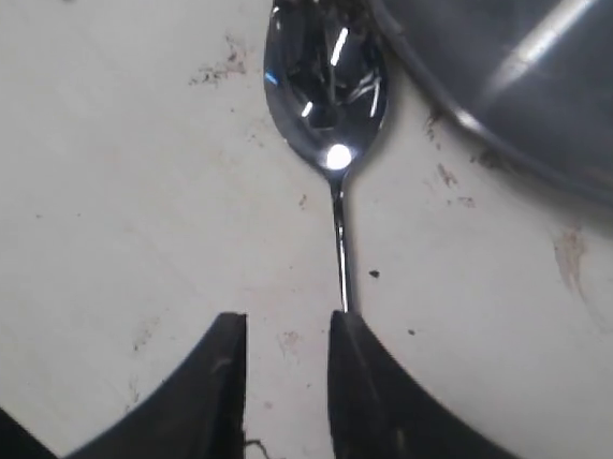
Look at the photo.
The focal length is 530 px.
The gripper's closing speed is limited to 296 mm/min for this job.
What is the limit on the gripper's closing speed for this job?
296 mm/min
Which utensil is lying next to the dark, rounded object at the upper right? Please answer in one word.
Spoon
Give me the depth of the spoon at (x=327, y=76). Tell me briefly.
Roughly 164 millimeters.
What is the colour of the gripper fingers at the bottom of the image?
Black
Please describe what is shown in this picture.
A shiny metal spoon lies on a pale, marked surface beside a dark, rounded object, with the two black fingers of a gripper at the bottom edge.
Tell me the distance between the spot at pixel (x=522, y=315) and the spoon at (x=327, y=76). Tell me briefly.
roughly 103 millimeters
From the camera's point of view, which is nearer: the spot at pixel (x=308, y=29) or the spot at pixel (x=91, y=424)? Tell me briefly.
Should be the spot at pixel (x=308, y=29).
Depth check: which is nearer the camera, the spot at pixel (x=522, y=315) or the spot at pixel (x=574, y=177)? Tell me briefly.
Looks like the spot at pixel (x=574, y=177).
